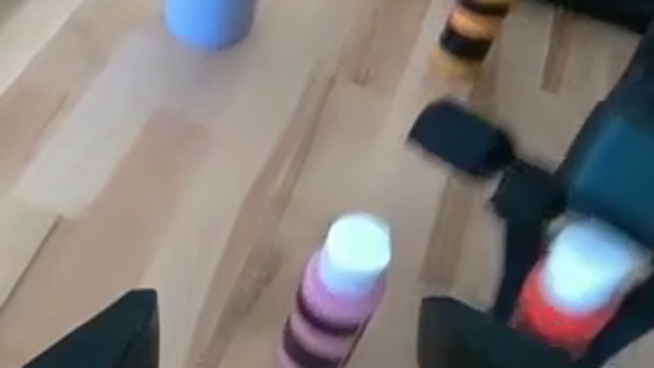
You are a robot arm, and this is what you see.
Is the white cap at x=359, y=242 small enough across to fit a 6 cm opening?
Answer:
yes
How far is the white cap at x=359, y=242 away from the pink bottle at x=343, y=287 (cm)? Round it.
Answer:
Just about 2 cm.
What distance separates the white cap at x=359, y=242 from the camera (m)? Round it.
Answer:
I'd estimate 0.29 m.
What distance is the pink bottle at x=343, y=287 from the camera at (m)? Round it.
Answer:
It's 0.30 m away.
